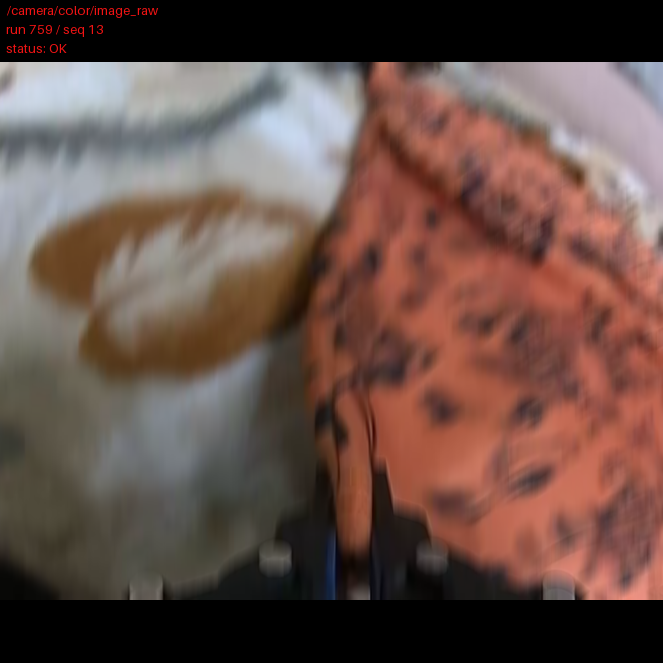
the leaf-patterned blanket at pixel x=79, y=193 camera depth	7.0 in
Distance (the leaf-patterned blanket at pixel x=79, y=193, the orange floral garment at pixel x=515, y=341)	10.1 in
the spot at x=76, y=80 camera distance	8.9 in
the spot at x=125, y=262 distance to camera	6.6 in
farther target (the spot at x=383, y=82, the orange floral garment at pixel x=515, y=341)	The spot at x=383, y=82
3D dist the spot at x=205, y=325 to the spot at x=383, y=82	11.9 in
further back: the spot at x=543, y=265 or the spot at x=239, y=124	The spot at x=543, y=265
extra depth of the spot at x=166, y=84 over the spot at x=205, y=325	3.2 in
